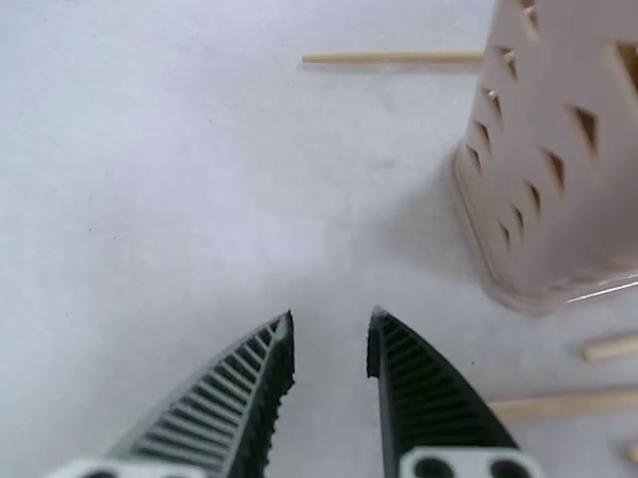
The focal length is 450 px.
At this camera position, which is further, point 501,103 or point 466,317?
point 466,317

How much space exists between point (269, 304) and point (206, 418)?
0.098 meters

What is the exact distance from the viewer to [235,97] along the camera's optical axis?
212 millimetres

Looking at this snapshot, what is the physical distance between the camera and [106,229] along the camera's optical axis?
204mm

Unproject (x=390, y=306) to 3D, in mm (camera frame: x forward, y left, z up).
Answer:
(179, -32, -29)

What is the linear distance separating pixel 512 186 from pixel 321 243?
0.264ft

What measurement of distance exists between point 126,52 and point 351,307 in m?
0.168

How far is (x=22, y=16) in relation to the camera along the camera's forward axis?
9.60 inches

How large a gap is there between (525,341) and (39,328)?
0.200 m

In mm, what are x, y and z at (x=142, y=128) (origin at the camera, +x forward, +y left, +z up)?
(215, 79, 49)

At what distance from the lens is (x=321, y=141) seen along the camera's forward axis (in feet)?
0.656

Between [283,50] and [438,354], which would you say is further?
[283,50]

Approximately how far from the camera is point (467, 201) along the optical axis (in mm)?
180

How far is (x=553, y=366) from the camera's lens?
0.167 meters

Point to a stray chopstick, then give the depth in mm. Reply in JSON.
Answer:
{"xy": [395, 57], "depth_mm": 205}

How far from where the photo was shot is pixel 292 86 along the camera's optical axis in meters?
0.209

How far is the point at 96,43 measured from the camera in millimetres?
232
